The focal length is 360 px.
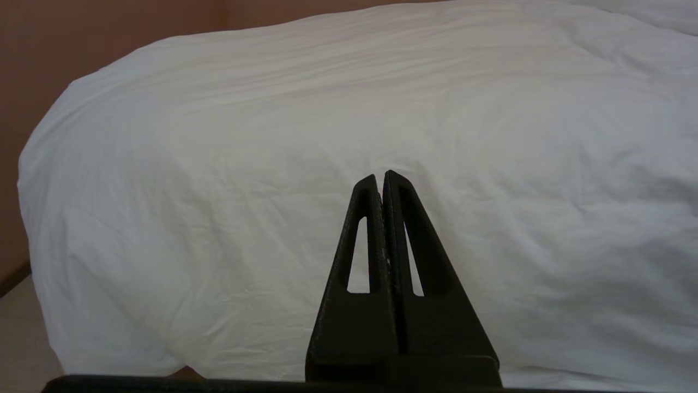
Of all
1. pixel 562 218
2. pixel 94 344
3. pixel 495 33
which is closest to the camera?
pixel 562 218

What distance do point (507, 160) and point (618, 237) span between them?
14.9 centimetres

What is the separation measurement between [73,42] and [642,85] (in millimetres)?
1804

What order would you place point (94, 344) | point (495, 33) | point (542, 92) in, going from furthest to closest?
point (495, 33), point (94, 344), point (542, 92)

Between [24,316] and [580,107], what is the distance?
1.472 m

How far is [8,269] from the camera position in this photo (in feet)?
3.775

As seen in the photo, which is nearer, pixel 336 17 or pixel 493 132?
pixel 493 132

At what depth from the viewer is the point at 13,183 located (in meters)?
1.159

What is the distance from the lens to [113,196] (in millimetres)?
522

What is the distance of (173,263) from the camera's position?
19.98 inches

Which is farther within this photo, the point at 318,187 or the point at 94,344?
the point at 94,344

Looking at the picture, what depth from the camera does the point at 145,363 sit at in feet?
1.970

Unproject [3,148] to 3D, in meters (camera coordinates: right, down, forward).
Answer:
(-1.130, -0.171, 1.140)

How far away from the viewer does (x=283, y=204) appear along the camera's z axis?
0.476 metres

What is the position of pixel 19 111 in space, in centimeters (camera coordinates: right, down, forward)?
(-112.3, -30.3, 118.7)

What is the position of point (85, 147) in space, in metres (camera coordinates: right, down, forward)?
(-0.422, -0.086, 0.556)

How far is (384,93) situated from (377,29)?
62.6 cm

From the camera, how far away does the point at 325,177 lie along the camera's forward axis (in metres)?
0.468

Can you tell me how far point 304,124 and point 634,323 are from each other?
48.7 cm

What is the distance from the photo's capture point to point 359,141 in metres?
0.472

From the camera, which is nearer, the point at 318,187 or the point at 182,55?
the point at 318,187

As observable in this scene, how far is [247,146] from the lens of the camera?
500 millimetres

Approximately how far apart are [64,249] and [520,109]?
68.5 centimetres
